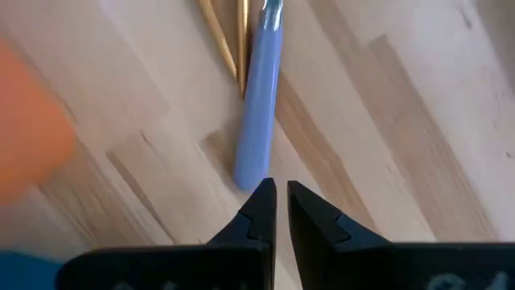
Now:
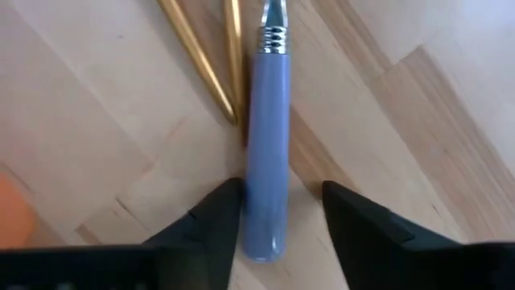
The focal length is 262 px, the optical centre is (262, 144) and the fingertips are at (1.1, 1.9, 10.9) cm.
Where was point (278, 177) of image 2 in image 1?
[265, 124]
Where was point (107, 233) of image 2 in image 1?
[131, 161]
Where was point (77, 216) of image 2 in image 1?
[110, 146]
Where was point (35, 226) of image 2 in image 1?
[76, 149]
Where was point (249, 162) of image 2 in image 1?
[245, 112]
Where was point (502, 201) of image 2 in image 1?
[440, 166]
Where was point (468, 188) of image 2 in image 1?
[415, 155]
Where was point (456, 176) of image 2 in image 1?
[405, 140]
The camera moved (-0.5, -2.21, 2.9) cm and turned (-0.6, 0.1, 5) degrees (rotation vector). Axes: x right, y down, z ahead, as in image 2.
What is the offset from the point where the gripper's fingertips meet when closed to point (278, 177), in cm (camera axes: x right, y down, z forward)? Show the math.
Match in image 1: (265, 124)
Lens distortion: small
With the camera's turn undone = (265, 124) rotated by (0.6, -0.1, -5) degrees = (263, 121)
Disparity in y = 121 - 177 = -56 px
Pixels from centre = 121 - 144 = -23 px
Depth = (focal length * move down - pixels from centre * move ahead) / disparity = (262 * (-2.21) - (-23) * 2.9) / (-56) = (-579.02 - (-66.7)) / (-56) = -512.32 / (-56) = 9.1 cm
Right of the camera = (x - centre x) * depth / focal length = (278 - 262) * 9.1 / 262 = 0.6 cm
Down from the camera = (y - centre y) * depth / focal length = (177 - 144) * 9.1 / 262 = 1.1 cm
Offset = (right, down, depth) - fingertips = (0.6, 1.1, 9.1) - (1.1, 1.9, 10.9) = (-0.5, -0.8, -1.8) cm
Is that point where the fingertips would close? maybe
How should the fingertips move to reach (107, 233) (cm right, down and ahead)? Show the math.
Match in image 1: (131, 161)
Lens distortion: small
With the camera's turn undone = (131, 161) rotated by (0.6, -0.1, -5) degrees = (132, 170)
Disparity in y = 170 - 233 = -63 px
Pixels from centre = 170 - 144 = 26 px
Depth = (focal length * move down - pixels from centre * move ahead) / disparity = (262 * (-2.21) - 26 * 2.9) / (-63) = (-579.02 - 75.4) / (-63) = -654.42 / (-63) = 10.4 cm
Right of the camera = (x - centre x) * depth / focal length = (107 - 262) * 10.4 / 262 = -6.2 cm
Down from the camera = (y - centre y) * depth / focal length = (233 - 144) * 10.4 / 262 = 3.5 cm
Offset = (right, down, depth) - fingertips = (-6.2, 3.5, 10.4) - (1.1, 1.9, 10.9) = (-7.3, 1.6, -0.5) cm
Is that point where the fingertips would close? no
